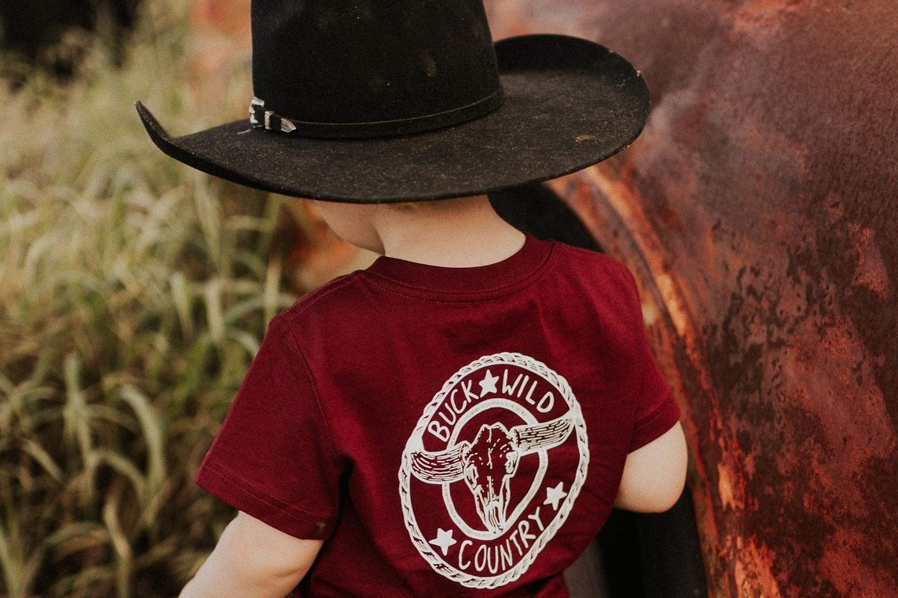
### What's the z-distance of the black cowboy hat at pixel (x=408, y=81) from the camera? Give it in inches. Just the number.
46.1

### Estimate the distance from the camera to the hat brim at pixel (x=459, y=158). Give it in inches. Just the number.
45.7

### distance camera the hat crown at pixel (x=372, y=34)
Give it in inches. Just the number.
45.6

